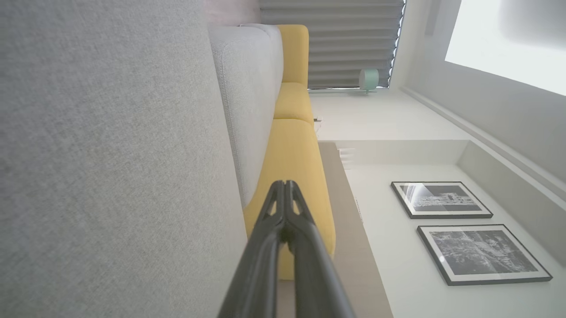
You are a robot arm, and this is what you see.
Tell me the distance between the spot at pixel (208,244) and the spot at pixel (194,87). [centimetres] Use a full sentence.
Measured in 3D, the distance from the spot at pixel (208,244) to the spot at pixel (194,87) is 20.9 cm.
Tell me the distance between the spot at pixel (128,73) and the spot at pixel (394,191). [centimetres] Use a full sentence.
Measured in 3D, the distance from the spot at pixel (128,73) to the spot at pixel (394,191) is 202.7 cm.
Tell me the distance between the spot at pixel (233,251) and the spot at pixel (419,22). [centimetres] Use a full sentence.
Measured in 3D, the distance from the spot at pixel (233,251) to the spot at pixel (419,22) is 407.9 cm.
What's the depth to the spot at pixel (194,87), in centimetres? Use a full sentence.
The range from the camera to the spot at pixel (194,87) is 26.8 cm.
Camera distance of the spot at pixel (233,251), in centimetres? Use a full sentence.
The distance between the camera and the spot at pixel (233,251) comes out to 41.1 cm.
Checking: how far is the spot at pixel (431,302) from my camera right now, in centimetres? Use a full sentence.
The spot at pixel (431,302) lies at roughly 108.9 cm from the camera.
